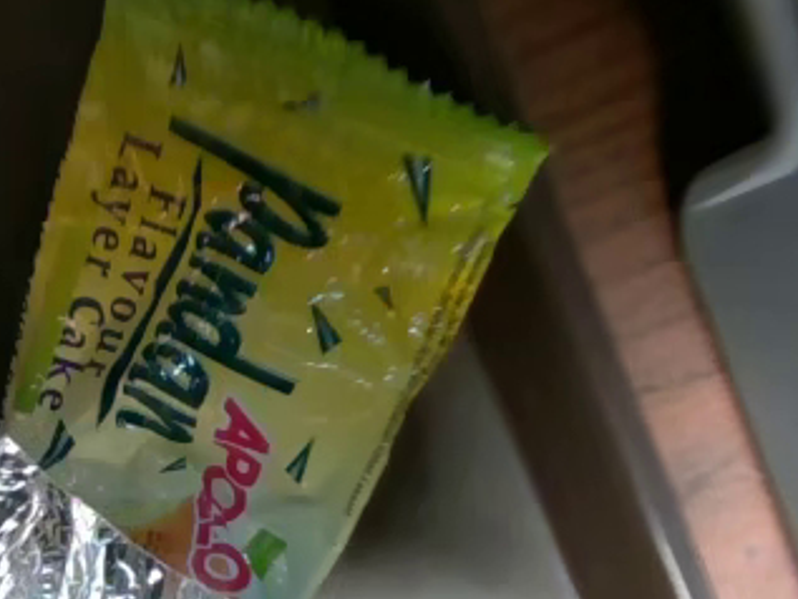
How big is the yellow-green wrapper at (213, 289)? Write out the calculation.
True size ≈ 6.4 cm
Opposite edges: (101, 511), (341, 38)
Apparent size = sqrt((341 - 101)^2 + (511 - 38)^2) = 530 px
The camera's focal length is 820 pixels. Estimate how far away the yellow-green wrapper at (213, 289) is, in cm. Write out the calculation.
Distance from the camera = focal length * true size / apparent size = 820 * 6.4 / 530 = 9.9 cm
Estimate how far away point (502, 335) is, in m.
0.12
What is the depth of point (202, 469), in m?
0.10
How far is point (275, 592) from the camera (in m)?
0.11
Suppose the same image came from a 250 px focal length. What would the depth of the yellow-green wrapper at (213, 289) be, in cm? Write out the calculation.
Distance from the camera = focal length * true size / apparent size = 250 * 6.4 / 530 = 3.0 cm
